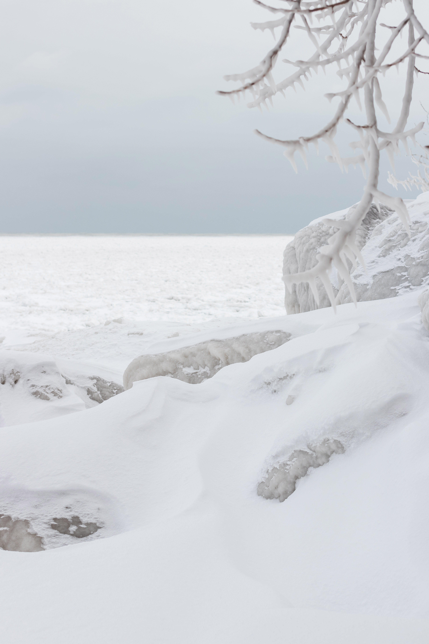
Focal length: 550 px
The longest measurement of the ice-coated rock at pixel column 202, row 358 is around 1.19 m.
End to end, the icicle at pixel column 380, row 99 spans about 0.15 m.
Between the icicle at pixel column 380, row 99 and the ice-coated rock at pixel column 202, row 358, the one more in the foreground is the icicle.
